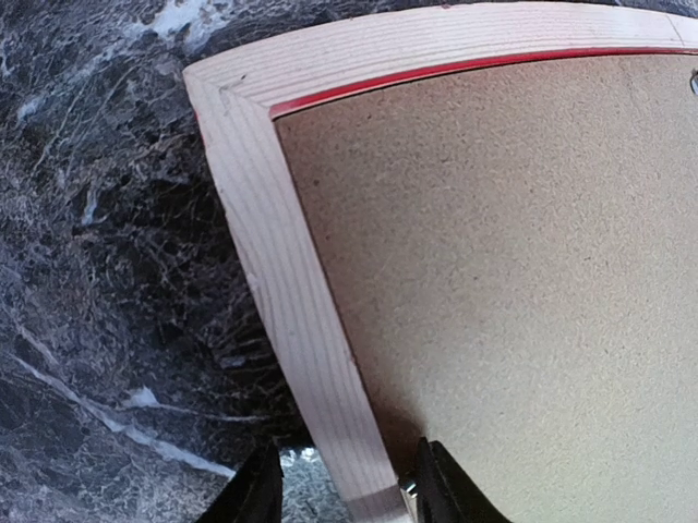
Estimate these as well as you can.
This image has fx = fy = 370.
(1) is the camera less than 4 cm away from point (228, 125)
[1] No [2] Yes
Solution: 1
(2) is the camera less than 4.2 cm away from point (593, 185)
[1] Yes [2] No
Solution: 2
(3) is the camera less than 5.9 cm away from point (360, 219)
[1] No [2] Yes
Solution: 1
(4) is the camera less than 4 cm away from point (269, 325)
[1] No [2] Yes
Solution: 1
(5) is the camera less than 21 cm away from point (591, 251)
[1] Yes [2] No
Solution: 1
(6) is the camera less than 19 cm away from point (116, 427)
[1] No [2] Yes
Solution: 2
